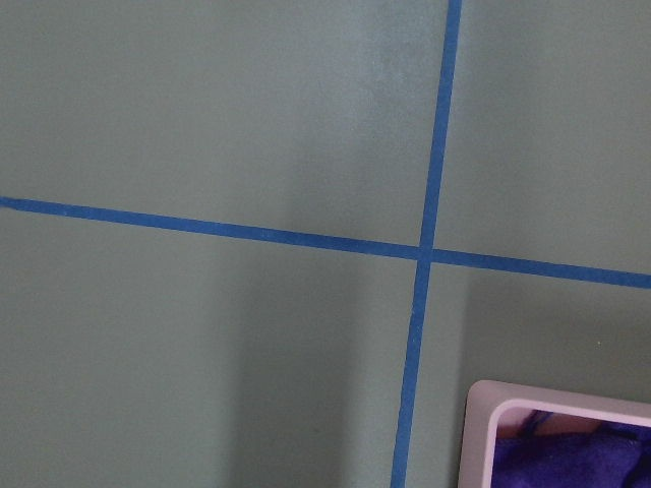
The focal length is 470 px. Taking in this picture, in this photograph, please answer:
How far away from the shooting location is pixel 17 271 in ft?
1.257

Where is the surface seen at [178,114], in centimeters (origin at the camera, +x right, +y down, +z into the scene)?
(-11.9, -10.3, 37.9)

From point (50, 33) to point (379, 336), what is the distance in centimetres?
37.4

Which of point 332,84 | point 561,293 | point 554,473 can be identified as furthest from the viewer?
point 332,84

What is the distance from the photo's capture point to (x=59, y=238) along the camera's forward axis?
38.2 centimetres

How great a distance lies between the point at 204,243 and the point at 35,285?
146 millimetres

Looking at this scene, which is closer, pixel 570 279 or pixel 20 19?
pixel 570 279

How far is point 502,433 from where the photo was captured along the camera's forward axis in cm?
32.6

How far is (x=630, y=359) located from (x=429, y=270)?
0.150 meters

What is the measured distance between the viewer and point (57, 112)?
391mm

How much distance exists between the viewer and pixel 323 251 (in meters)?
0.357

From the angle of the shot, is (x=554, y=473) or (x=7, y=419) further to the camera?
(x=7, y=419)

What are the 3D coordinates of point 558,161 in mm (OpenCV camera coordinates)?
(170, -60, 344)

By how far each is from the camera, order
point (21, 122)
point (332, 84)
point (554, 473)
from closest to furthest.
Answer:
point (554, 473)
point (332, 84)
point (21, 122)

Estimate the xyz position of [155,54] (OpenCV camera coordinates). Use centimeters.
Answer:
(-14.1, -15.5, 38.6)

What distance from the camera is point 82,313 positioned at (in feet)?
1.225

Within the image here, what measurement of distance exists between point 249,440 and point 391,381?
0.114 m

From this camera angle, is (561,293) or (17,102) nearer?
(561,293)

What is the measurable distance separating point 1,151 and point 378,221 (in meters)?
0.321

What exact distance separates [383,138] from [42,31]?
1.008 feet

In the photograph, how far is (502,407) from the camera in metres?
0.236

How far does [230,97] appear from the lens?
376 mm

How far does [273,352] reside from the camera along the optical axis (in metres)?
0.354
